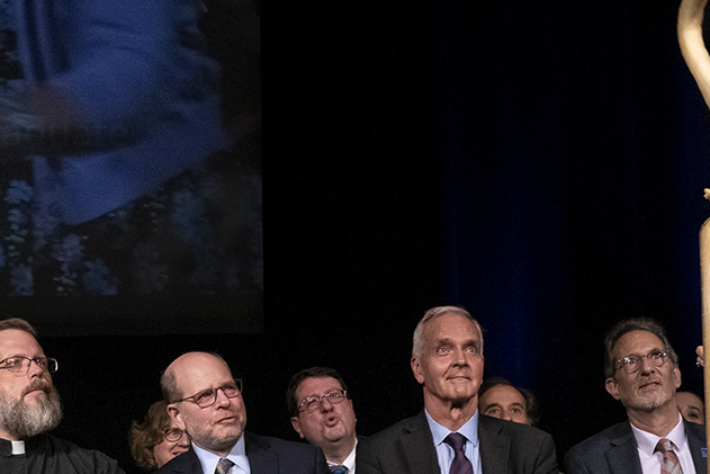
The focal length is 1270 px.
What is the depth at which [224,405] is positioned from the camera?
3634 mm

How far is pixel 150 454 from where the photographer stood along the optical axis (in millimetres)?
4782

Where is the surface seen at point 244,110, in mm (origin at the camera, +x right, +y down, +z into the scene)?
(-466, -528, 5406)

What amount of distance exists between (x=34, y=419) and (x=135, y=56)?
216cm

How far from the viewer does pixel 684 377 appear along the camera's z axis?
5.49m

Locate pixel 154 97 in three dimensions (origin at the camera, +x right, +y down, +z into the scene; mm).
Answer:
(-839, -581, 5361)

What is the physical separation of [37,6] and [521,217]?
2238 mm

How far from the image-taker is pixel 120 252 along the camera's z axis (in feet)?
17.0

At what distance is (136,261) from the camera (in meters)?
5.20

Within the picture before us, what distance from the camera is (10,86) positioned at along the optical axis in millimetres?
5203

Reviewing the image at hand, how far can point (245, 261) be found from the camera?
17.3 feet

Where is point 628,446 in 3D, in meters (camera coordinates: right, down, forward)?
(0.85, 0.65, 3.93)

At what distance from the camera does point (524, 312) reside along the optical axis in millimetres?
5570

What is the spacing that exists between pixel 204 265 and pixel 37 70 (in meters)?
1.05

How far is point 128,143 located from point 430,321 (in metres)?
1.92

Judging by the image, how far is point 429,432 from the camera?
373cm
